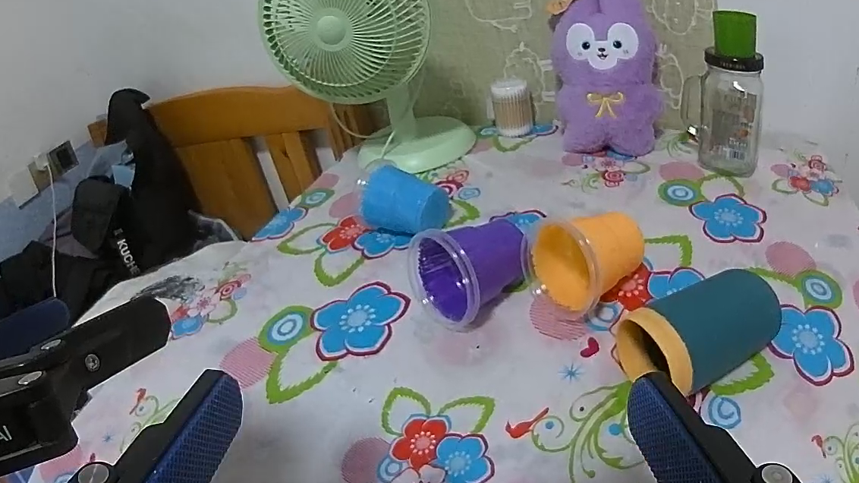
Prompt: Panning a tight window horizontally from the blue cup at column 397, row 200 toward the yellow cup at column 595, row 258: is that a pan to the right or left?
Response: Right

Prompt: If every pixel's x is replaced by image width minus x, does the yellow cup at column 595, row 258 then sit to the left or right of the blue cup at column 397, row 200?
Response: Left

